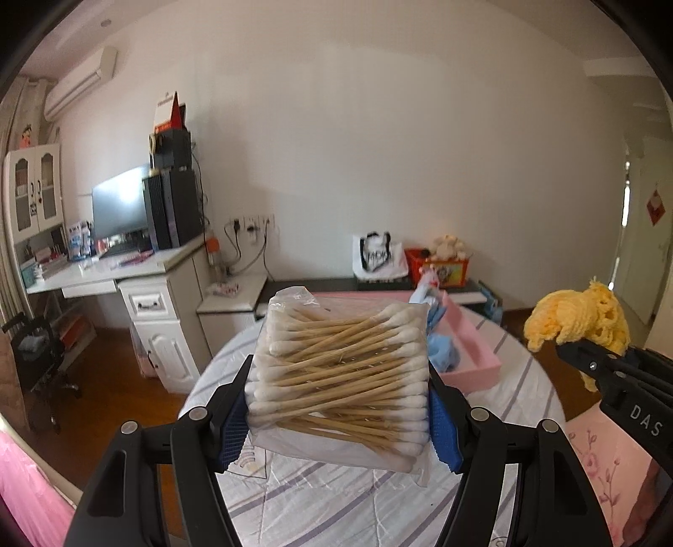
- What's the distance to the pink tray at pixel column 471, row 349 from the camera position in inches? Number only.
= 16.5
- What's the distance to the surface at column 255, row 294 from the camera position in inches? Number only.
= 53.5
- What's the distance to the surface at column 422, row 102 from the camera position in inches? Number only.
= 48.2
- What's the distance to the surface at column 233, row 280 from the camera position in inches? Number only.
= 58.7
